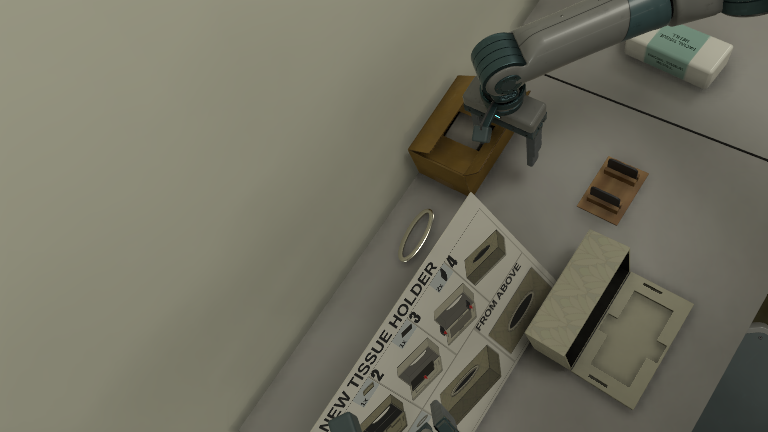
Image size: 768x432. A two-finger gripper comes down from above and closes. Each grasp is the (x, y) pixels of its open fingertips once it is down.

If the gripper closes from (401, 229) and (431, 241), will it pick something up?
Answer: Yes

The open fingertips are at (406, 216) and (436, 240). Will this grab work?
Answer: Yes

